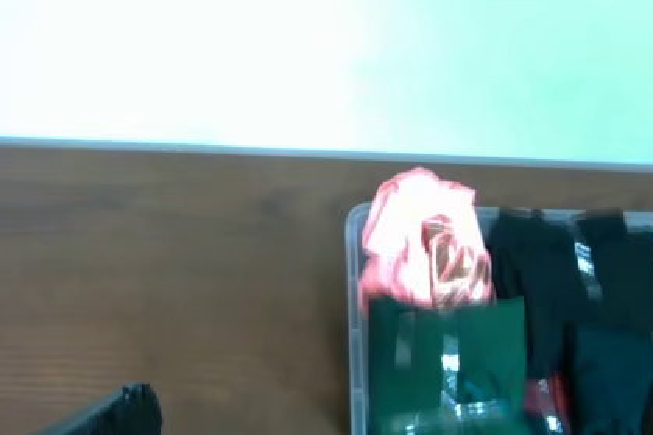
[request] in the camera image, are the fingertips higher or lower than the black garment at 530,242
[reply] In the camera image, the fingertips appear lower than the black garment at 530,242.
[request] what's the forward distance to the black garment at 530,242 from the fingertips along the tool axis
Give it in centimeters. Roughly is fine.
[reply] Approximately 36 cm.
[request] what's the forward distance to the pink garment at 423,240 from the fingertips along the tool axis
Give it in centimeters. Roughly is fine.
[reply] 33 cm in the pointing direction.
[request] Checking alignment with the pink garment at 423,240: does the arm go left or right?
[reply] Right, that's it.
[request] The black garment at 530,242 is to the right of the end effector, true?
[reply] Yes.
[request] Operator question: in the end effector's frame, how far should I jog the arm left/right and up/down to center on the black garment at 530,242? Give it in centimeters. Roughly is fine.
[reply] Shift 14 cm to the right and 15 cm down.
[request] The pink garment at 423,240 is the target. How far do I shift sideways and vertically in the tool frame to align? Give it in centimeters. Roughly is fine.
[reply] In the gripper's frame, pointing the fingers straight at the pink garment at 423,240 calls for a shift of 3 cm to the right and 14 cm down.
